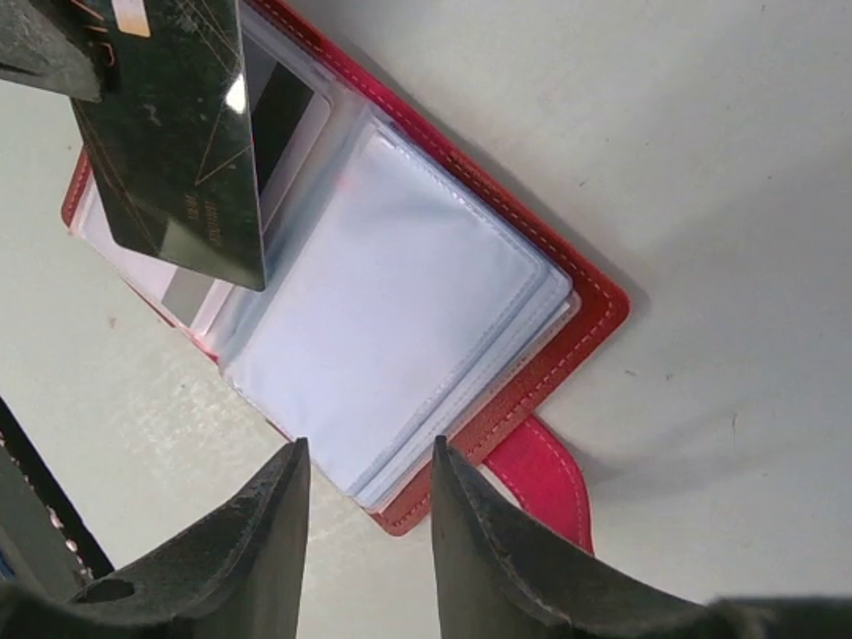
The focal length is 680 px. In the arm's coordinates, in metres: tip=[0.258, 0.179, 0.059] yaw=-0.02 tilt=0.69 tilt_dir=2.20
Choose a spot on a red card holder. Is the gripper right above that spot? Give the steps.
Red card holder: pixel (505, 442)
Going straight down, the gripper lands at: (433, 397)
Offset right in the picture ~ 0.018 m
Offset up in the picture ~ -0.014 m
Picture right, in the arm's axes = (cos(yaw), sin(yaw)) = (cos(-0.02), sin(-0.02)) = (1.000, -0.020)
Picture up, in the arm's axes = (-sin(yaw), cos(yaw)) = (0.020, 1.000)
Move = offset right * picture right + offset up * picture up = 0.018 * (1.000, -0.020) + (-0.014) * (0.020, 1.000) = (0.018, -0.014) m
New position = tip + move = (0.258, 0.179) + (0.018, -0.014) = (0.276, 0.165) m
Distance to move = sqrt(0.018**2 + (-0.014)**2) = 0.023 m
Lined up (within 0.02 m)? 0.023 >= 0.02, so no
